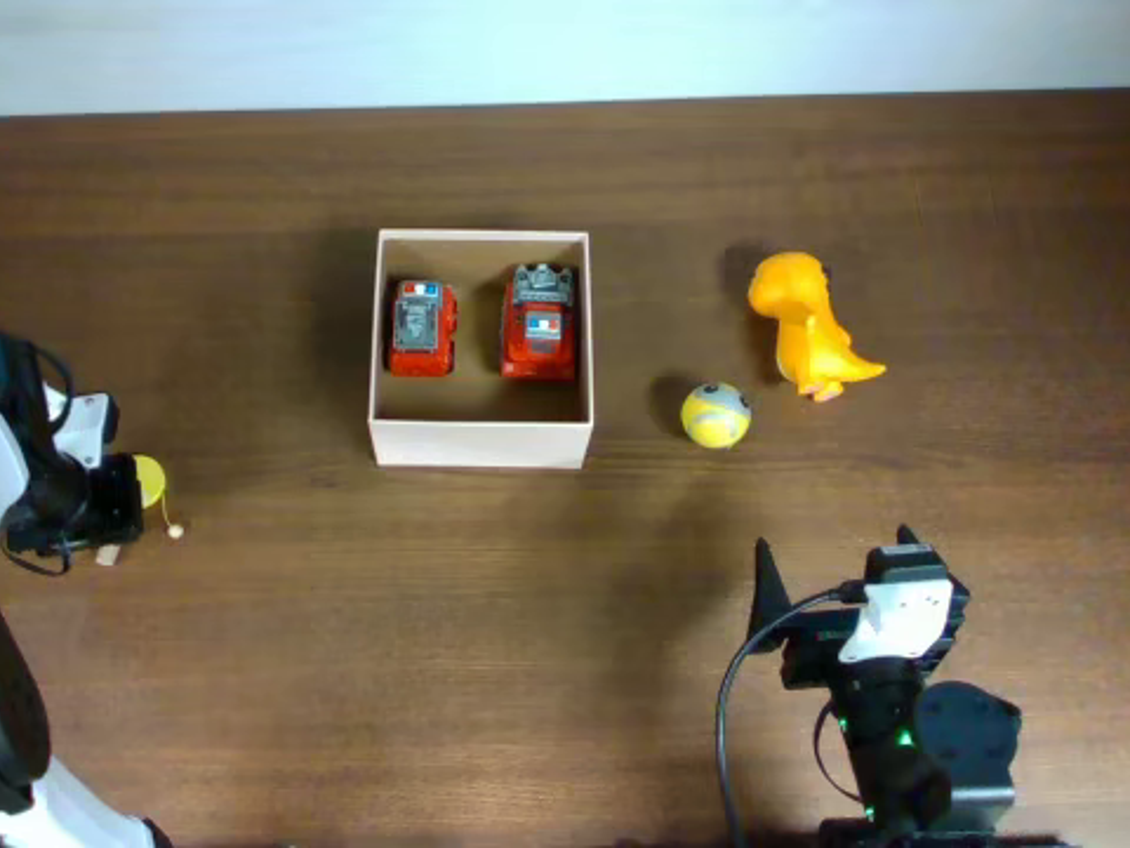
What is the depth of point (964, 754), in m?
0.585
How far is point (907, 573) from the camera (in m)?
0.772
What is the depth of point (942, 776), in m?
0.584
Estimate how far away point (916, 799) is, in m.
0.617
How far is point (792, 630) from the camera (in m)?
0.718
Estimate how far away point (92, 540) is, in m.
0.838
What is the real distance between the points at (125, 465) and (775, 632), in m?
0.504
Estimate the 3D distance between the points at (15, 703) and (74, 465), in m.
0.330
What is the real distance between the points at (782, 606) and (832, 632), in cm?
3.5
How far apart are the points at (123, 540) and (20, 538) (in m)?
0.078
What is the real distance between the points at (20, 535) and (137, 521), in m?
0.093
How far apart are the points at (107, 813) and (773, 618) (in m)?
0.437
